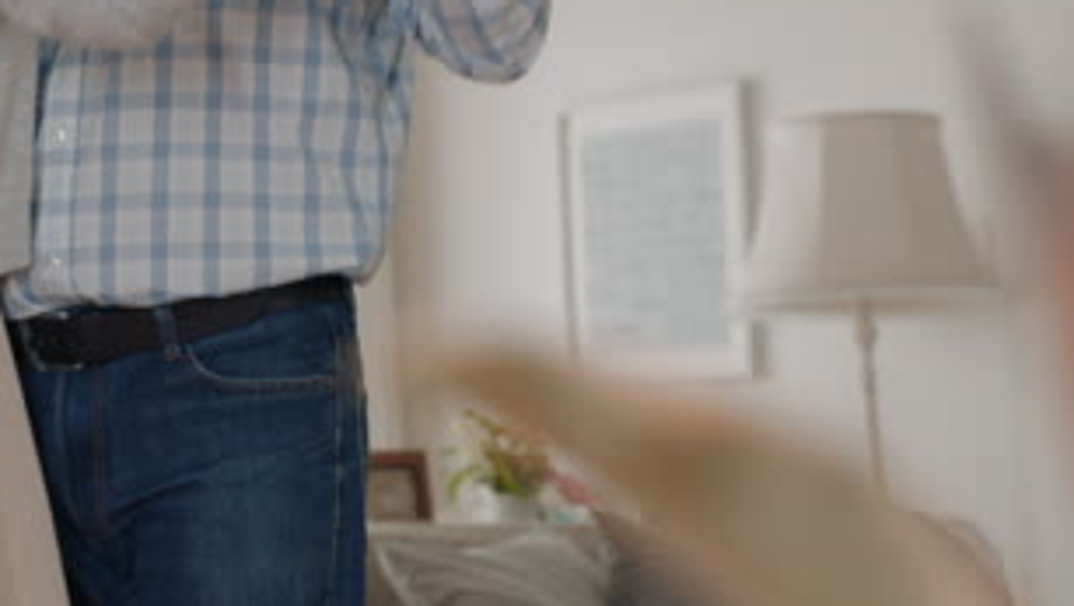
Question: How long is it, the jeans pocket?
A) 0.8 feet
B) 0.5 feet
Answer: B)

